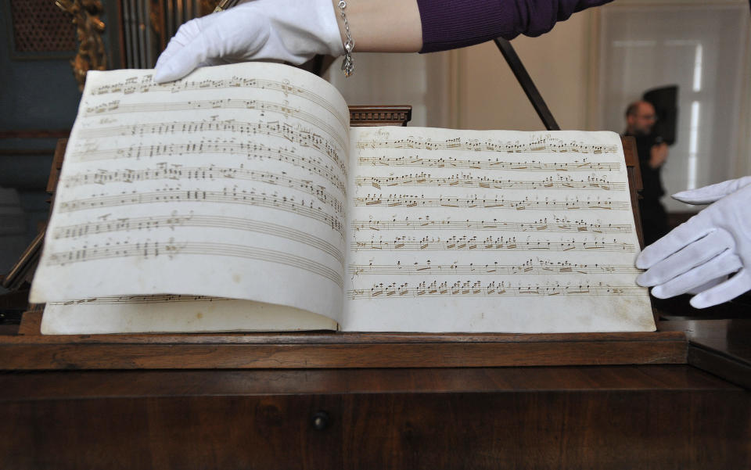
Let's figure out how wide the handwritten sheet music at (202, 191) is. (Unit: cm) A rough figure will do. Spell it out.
thirty centimetres

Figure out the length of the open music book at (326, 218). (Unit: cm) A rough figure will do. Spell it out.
sixty-two centimetres

